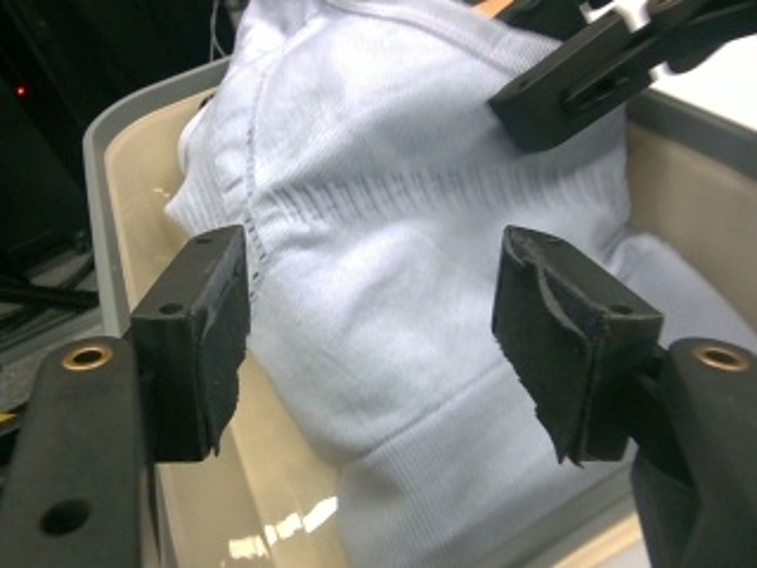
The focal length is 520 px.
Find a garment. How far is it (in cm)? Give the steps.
Pixel: (393, 214)
Endpoints: (255, 347), (623, 128)
Size in the image = √((623 - 255)² + (347 - 128)²) = 428 px
Real size ≈ 15.1 cm
Distance = focal length × real size / size in the image = 520 × 15.1 / 428 = 18.3 cm
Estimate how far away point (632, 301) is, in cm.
7.6
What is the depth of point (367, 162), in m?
0.17
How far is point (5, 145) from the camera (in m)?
1.20
